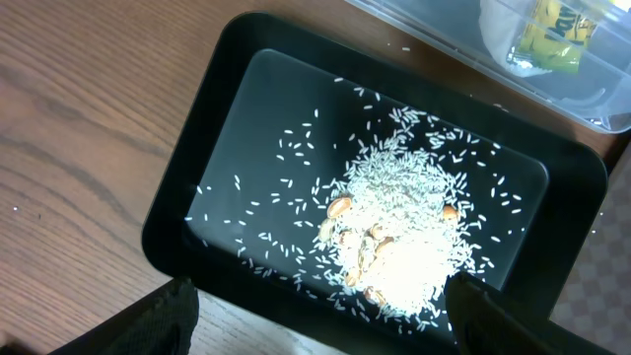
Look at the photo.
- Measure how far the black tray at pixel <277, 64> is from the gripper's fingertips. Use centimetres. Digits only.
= 19.7
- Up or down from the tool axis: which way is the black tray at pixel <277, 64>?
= up
